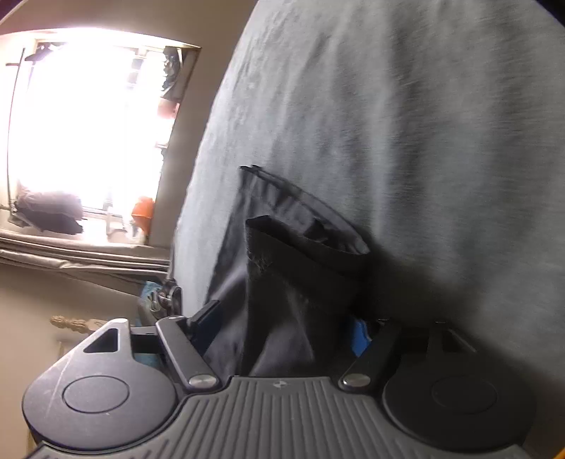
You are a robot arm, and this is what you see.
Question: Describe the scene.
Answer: A crumpled dark cloth lies on a wide grey fabric surface, with a black two-fingered gripper close to it at the bottom of the view. The picture is tilted, and a very bright window with some items near it is at the upper left.

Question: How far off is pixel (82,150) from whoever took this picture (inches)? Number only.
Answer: 69.9

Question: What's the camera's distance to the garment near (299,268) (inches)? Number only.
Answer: 4.1

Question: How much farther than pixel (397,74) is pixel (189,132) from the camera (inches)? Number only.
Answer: 50.7

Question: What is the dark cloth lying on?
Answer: A grey fabric surface

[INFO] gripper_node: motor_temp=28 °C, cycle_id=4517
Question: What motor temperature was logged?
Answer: The logged motor temperature was 28 °C.

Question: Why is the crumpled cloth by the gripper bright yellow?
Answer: The crumpled cloth isn't yellow; it's black or very dark grey.

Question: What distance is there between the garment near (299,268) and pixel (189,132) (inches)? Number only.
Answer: 61.0

